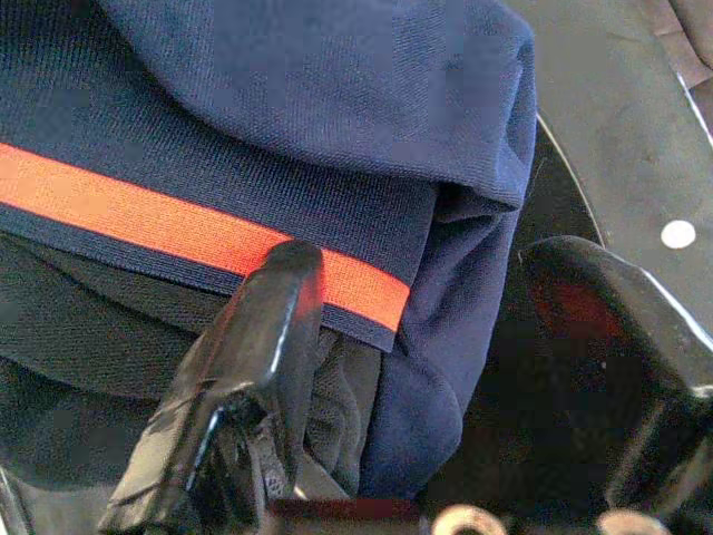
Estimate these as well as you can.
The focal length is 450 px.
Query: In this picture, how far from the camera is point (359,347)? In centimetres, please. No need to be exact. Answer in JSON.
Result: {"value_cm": 12}
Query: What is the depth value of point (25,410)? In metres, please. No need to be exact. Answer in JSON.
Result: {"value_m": 0.10}
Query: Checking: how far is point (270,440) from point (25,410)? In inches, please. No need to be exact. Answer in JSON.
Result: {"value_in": 3}
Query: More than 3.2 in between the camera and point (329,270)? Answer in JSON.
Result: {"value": true}
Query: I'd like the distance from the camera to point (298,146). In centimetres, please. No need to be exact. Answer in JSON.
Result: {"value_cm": 10}
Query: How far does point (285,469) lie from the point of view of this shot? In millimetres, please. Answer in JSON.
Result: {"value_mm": 69}
